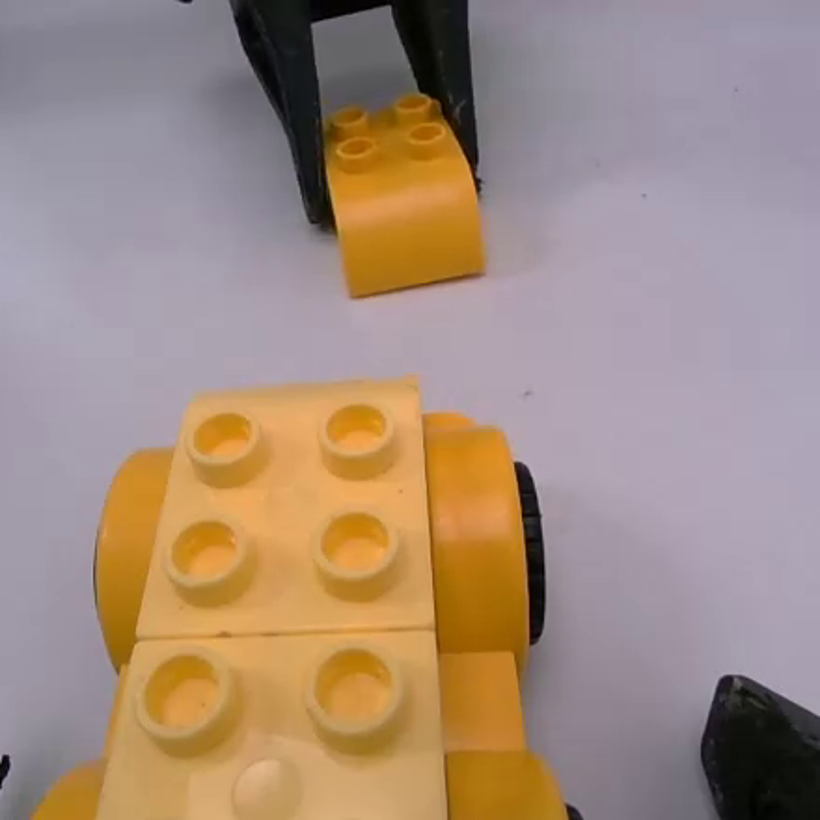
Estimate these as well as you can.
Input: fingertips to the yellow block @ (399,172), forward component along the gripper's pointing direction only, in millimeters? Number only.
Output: 105
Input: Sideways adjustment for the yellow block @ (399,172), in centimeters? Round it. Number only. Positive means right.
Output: 1
